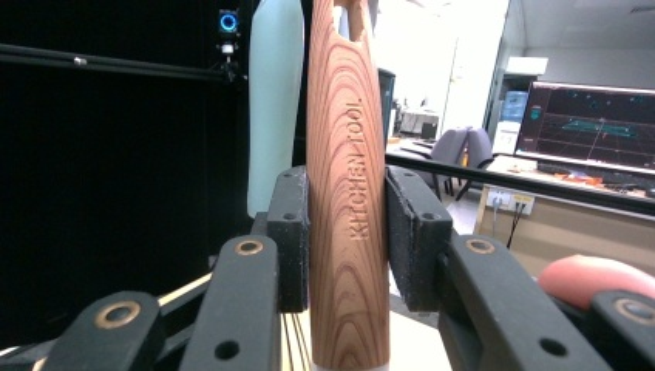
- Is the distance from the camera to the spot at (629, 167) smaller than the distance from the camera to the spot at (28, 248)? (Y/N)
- N
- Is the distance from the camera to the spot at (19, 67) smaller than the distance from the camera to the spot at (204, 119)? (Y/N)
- Y
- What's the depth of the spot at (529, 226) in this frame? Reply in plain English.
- I'd estimate 138cm.
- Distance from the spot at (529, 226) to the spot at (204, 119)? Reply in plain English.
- 139cm or so.
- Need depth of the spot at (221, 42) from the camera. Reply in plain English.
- The spot at (221, 42) sits about 127cm away.
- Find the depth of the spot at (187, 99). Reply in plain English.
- 125cm from the camera.
